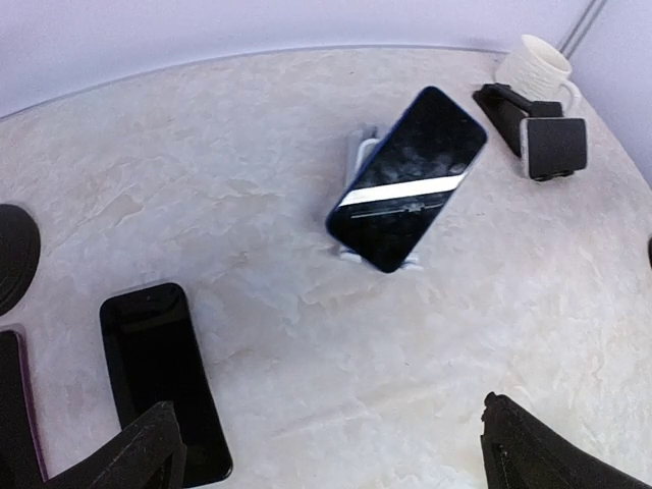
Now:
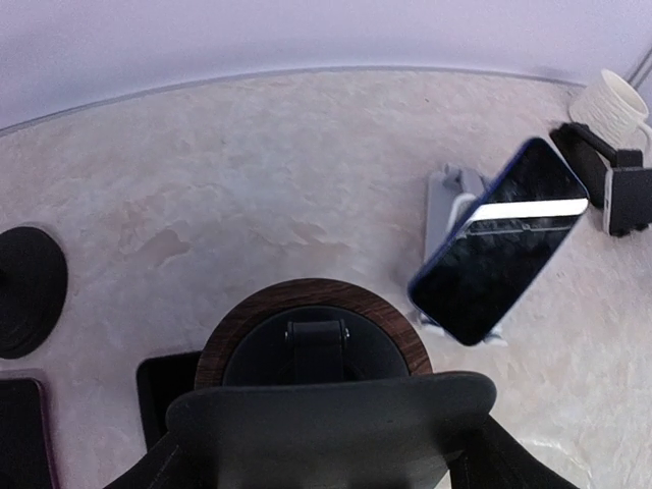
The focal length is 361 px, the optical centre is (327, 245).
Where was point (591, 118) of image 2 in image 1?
[514, 79]
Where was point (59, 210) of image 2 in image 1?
[31, 189]
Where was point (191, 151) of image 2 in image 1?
[142, 129]
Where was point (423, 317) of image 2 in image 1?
[341, 249]
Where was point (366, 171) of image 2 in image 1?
[293, 134]
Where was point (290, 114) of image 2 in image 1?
[228, 93]
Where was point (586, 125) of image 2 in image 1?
[507, 85]
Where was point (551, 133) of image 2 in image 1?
[474, 95]
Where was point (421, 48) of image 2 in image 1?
[348, 28]
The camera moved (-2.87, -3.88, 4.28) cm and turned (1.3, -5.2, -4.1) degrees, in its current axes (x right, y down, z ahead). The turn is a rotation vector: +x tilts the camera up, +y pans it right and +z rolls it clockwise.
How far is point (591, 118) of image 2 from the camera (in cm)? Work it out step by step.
In image 1: (514, 79)
Lens distortion: too large to triangulate
Depth by eye ≈ 36.8 cm
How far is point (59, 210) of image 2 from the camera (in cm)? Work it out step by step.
In image 1: (31, 189)
Lens distortion: too large to triangulate
Depth by eye ≈ 25.8 cm
